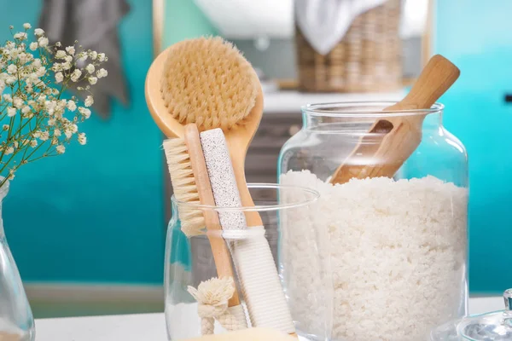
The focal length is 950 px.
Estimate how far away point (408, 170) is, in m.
0.835
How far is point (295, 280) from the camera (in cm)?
72.1
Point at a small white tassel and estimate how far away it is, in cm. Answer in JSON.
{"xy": [215, 304], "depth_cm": 68.6}
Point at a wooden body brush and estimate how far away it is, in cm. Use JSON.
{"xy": [223, 106], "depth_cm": 76.7}
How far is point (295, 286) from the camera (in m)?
0.719
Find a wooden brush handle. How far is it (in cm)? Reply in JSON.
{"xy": [210, 214], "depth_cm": 69.1}
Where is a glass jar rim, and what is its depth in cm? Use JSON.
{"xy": [258, 206], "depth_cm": 68.9}
